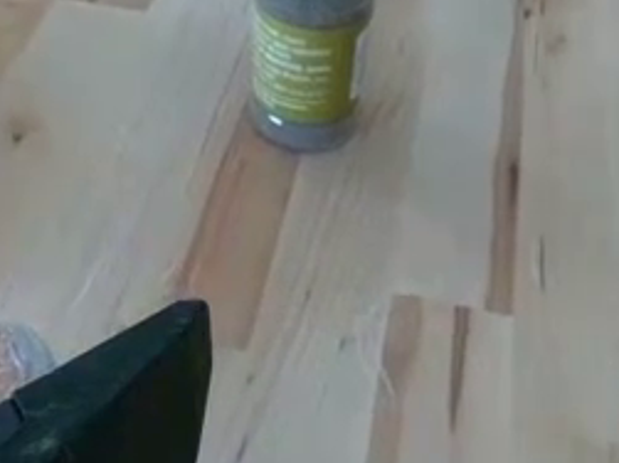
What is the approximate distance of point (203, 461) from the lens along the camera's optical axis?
9.53 inches

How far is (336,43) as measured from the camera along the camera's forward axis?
280 mm

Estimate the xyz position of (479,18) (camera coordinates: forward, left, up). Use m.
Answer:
(0.379, -0.082, 0.103)

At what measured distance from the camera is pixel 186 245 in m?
0.290

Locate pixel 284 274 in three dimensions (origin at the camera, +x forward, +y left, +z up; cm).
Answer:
(28.4, 0.8, -1.5)

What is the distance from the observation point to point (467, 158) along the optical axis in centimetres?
32.3

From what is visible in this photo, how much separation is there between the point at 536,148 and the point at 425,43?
0.076m

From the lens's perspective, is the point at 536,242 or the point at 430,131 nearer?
the point at 536,242

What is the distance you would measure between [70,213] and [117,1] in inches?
4.96

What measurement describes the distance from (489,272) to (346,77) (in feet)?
0.293

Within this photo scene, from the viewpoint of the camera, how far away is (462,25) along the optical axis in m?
0.374

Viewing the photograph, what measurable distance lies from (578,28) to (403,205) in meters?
0.149

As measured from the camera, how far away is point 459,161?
32.2 cm

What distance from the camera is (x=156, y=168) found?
1.020 feet

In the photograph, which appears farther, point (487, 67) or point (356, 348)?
point (487, 67)

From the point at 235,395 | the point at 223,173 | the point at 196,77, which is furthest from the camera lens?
the point at 196,77

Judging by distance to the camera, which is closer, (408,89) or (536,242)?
(536,242)

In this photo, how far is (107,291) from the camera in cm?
27.6

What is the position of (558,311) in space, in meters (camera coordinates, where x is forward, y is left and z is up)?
(0.281, -0.088, -0.028)

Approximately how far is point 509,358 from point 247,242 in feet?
0.328

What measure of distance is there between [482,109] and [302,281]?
119 mm

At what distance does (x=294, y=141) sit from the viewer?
0.316 meters

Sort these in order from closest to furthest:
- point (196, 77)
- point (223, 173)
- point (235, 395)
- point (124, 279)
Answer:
point (235, 395) → point (124, 279) → point (223, 173) → point (196, 77)
